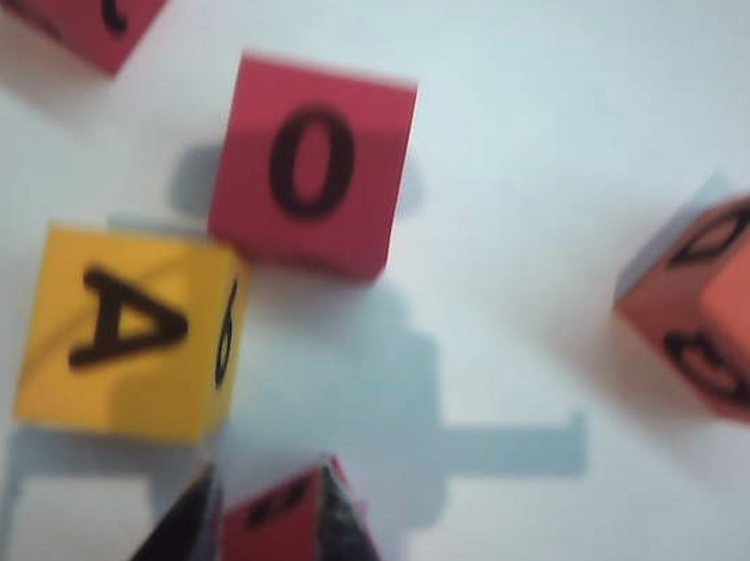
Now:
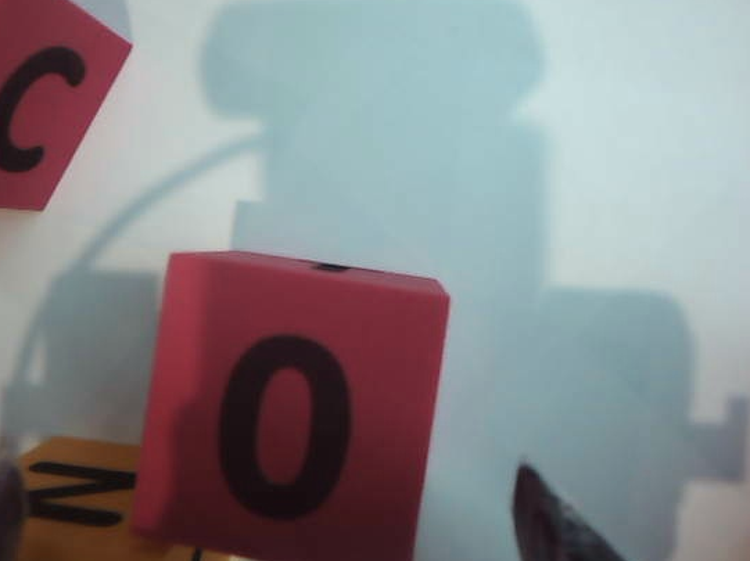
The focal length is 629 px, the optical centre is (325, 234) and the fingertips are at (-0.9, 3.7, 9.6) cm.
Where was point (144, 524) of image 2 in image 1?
[218, 224]
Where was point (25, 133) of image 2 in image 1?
[123, 3]
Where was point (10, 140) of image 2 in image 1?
[115, 4]
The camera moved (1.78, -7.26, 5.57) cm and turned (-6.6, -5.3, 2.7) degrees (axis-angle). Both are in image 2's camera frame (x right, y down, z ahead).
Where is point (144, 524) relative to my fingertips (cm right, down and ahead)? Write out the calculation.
Same point in image 1: (218, 224)
Lens distortion: small
Without the rotation = (218, 224) rotated by (6.6, 5.3, -2.7) degrees = (274, 155)
Disparity in y = 155 - 524 = -369 px
Pixels from centre = 155 - 234 = -79 px
Depth = (focal length × move down - pixels from centre × move ahead) / disparity = (629 × (-7.26) - (-79) × 5.57) / (-369) = (-4566.54 - (-440.03)) / (-369) = -4126.51 / (-369) = 11.2 cm
Right of the camera = (x - centre x) × depth / focal length = (144 - 325) × 11.2 / 629 = -3.2 cm
Down from the camera = (y - centre y) × depth / focal length = (524 - 234) × 11.2 / 629 = 5.2 cm
From the fingertips = (right, down, depth) - fingertips = (-3.2, 5.2, 11.2) - (-0.9, 3.7, 9.6) = (-2.3, 1.5, 1.6) cm
Between the fingers? no
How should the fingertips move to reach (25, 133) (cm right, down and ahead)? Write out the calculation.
Same point in image 1: (123, 3)
Lens distortion: small
Without the rotation = (123, 3) rotated by (6.6, 5.3, -2.7) degrees = (165, -67)
Disparity in y = -67 - 133 = -200 px
Pixels from centre = -67 - 234 = -301 px
Depth = (focal length × move down - pixels from centre × move ahead) / disparity = (629 × (-7.26) - (-301) × 5.57) / (-200) = (-4566.54 - (-1676.57)) / (-200) = -2889.97 / (-200) = 14.4 cm
Right of the camera = (x - centre x) × depth / focal length = (25 - 325) × 14.4 / 629 = -6.9 cm
Down from the camera = (y - centre y) × depth / focal length = (133 - 234) × 14.4 / 629 = -2.3 cm
From the fingertips = (right, down, depth) - fingertips = (-6.9, -2.3, 14.4) - (-0.9, 3.7, 9.6) = (-6.0, -6.0, 4.8) cm
Between the fingers? no
